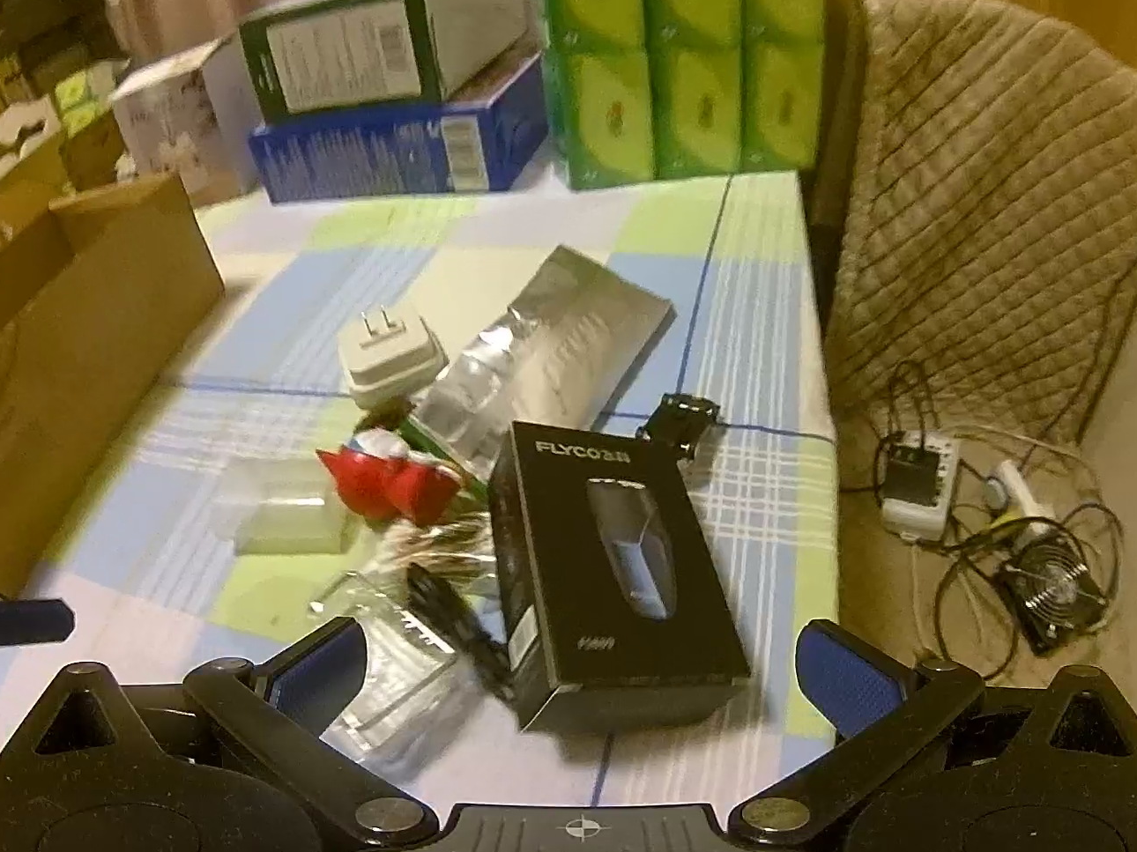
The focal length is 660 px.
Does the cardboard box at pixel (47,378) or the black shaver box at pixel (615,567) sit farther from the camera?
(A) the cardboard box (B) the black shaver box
A
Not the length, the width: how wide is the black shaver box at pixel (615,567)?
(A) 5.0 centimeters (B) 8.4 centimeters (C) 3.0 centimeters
B
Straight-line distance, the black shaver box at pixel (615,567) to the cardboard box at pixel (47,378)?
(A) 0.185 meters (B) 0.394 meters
B
